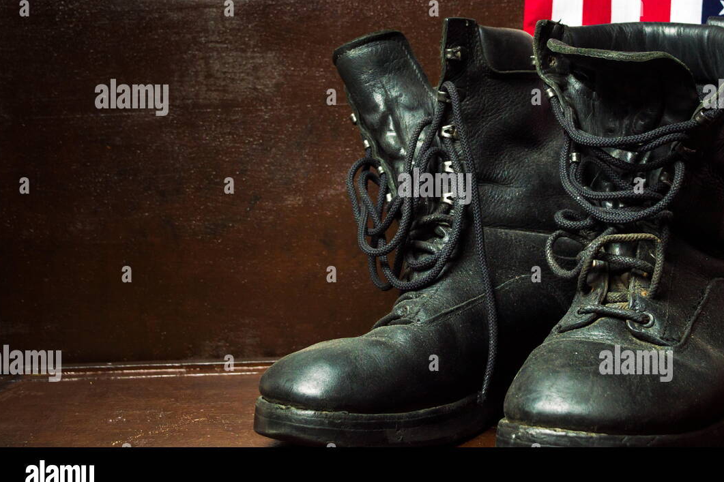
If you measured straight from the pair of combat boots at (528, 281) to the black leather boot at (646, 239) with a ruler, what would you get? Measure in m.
0.098 m
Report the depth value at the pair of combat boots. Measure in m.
0.729 m
